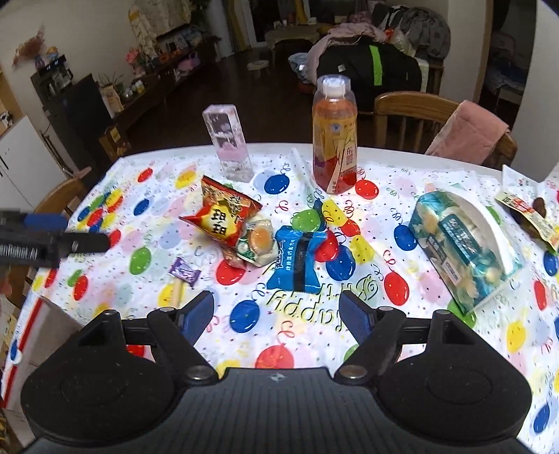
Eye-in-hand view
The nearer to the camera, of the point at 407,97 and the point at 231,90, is the point at 407,97.
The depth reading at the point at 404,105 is 607 millimetres.
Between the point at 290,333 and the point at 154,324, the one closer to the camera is the point at 154,324.
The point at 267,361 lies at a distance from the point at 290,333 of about 44 millimetres.
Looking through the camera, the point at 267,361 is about 278 millimetres away.
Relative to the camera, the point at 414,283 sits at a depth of 306 millimetres.
